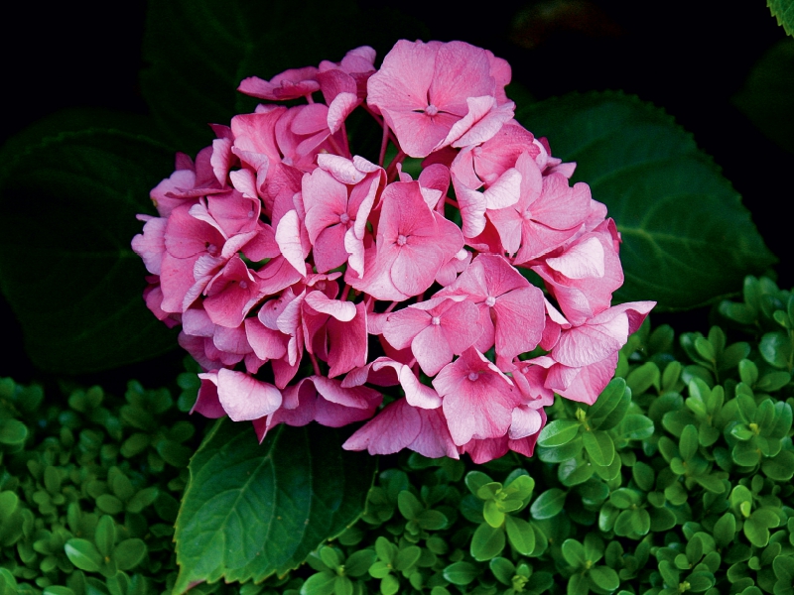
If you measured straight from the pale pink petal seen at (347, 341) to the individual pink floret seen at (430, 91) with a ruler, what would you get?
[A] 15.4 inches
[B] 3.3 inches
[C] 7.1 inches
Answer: [B] 3.3 inches
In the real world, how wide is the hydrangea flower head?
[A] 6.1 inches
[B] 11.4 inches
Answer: [A] 6.1 inches
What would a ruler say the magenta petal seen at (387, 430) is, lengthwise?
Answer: 1.0 inches.
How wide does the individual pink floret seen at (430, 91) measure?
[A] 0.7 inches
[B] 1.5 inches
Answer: [B] 1.5 inches
